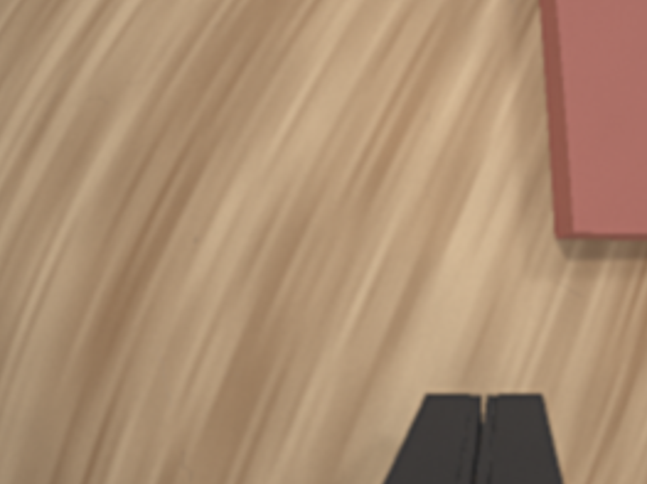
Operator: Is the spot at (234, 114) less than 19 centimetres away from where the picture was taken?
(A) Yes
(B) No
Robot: (A) Yes
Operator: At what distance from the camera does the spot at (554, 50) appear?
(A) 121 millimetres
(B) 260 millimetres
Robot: (A) 121 millimetres
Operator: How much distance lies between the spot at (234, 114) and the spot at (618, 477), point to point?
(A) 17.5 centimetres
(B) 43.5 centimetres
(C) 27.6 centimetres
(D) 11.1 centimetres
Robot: (D) 11.1 centimetres
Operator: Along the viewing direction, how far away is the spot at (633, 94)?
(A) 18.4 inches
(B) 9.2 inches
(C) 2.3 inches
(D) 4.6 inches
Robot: (D) 4.6 inches
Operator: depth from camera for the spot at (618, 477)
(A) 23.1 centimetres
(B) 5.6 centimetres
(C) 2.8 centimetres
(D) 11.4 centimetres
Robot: (D) 11.4 centimetres
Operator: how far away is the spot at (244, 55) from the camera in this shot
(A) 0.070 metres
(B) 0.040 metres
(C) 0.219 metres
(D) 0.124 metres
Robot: (D) 0.124 metres
